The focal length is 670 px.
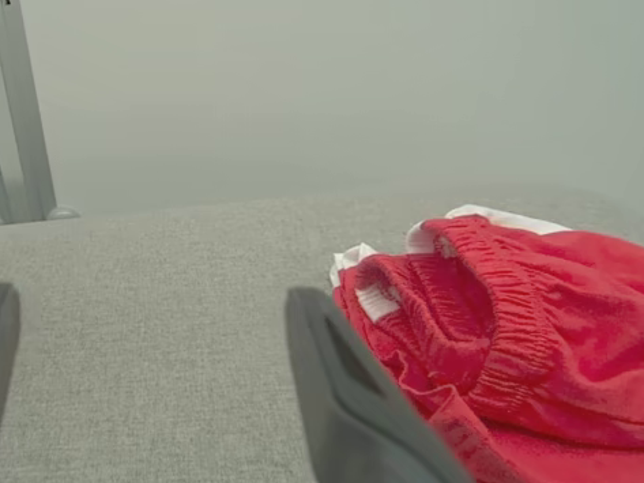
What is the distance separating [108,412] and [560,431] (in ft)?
0.548

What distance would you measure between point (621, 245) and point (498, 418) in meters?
0.128

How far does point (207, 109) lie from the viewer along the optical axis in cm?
71.8

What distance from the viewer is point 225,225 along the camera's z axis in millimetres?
426

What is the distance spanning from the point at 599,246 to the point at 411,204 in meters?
0.137

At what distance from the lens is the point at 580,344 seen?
0.278 metres

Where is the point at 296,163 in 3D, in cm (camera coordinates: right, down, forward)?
(-3.0, -8.8, 77.9)

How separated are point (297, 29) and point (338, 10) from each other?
44 mm

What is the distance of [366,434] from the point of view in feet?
0.273

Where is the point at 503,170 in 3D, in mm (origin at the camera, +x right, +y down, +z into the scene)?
(200, -82, 858)

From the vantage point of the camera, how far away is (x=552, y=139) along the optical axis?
0.853 metres

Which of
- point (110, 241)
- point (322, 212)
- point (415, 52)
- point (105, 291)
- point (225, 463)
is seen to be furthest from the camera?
point (415, 52)

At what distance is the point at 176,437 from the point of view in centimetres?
26.1

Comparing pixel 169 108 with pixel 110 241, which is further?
pixel 169 108

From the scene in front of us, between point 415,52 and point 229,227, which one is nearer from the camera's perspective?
point 229,227

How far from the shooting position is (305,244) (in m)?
0.405

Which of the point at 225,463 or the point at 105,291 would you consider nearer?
the point at 225,463

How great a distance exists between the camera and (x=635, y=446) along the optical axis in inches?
10.16

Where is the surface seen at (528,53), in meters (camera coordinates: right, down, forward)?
(0.210, -0.199, 0.793)

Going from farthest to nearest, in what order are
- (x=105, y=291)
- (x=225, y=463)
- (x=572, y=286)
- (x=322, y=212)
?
(x=322, y=212) > (x=105, y=291) > (x=572, y=286) > (x=225, y=463)

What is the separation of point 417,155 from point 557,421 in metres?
0.577

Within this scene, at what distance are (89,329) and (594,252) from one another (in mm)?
235

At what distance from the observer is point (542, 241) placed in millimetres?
339
